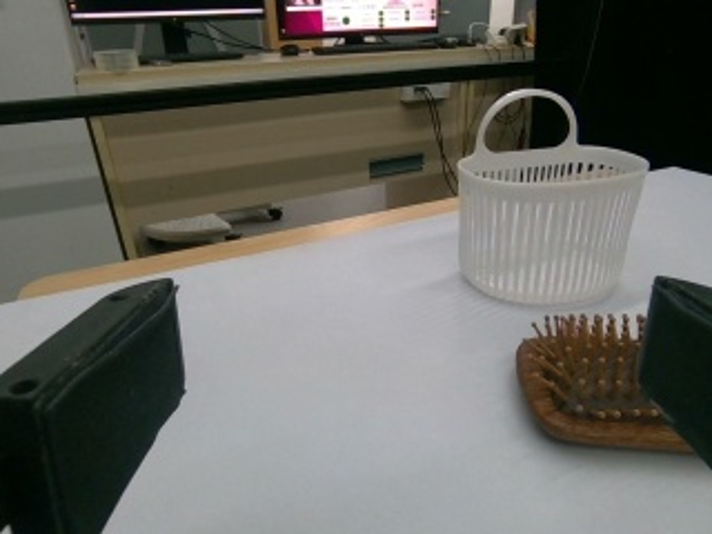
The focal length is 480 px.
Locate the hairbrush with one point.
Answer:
[586, 377]

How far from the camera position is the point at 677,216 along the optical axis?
19.94 inches

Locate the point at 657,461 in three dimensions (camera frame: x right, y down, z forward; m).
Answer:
(0.138, 0.089, 0.220)

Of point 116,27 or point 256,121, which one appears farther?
point 116,27

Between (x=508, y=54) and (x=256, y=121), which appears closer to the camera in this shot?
(x=256, y=121)

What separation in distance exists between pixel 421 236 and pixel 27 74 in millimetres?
1159

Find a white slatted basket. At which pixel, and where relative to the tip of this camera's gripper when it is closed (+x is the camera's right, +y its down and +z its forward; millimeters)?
[550,223], offset (118, -35, 206)

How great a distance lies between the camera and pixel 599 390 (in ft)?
0.776

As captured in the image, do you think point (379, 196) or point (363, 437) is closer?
point (363, 437)

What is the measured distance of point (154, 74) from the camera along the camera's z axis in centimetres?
123.5

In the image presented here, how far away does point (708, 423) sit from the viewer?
7.3cm

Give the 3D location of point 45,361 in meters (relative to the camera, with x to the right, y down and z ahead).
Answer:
(-0.040, 0.012, 0.062)

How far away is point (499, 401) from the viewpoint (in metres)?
0.260

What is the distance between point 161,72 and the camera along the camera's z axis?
1.246 meters

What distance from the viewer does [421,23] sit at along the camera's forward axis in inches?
70.66

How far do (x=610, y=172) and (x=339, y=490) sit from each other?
0.322 meters

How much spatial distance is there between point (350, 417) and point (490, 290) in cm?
16.2

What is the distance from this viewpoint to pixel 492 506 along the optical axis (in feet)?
0.663

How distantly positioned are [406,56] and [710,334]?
1.619 metres
